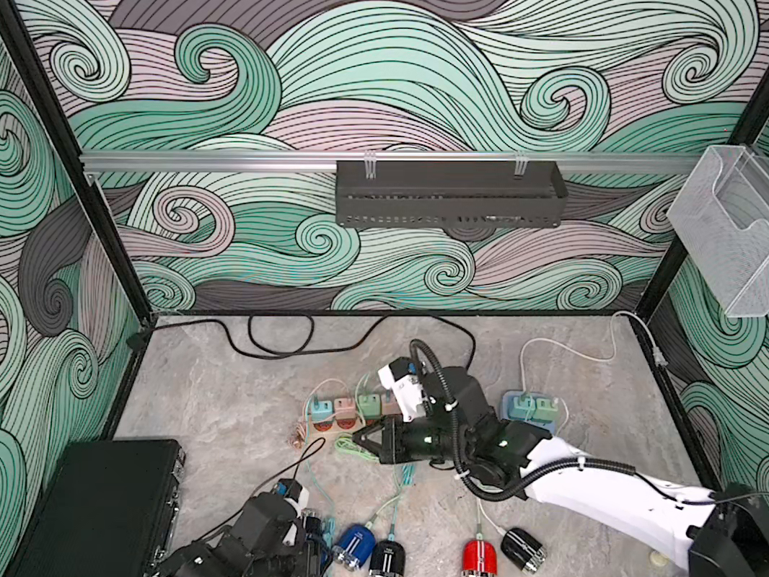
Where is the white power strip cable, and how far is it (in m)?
(661, 359), 1.188 m
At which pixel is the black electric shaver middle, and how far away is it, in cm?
(388, 564), 83.5 cm
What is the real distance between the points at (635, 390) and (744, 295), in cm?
32.5
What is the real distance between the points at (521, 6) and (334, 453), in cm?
79.9
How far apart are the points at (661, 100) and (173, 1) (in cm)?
81.1
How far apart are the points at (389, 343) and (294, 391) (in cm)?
24.5
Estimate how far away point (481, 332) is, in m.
1.202
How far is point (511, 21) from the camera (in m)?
0.816
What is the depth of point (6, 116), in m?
0.813
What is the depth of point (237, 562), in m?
0.626
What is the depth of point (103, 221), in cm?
106.2
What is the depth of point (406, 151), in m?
0.971
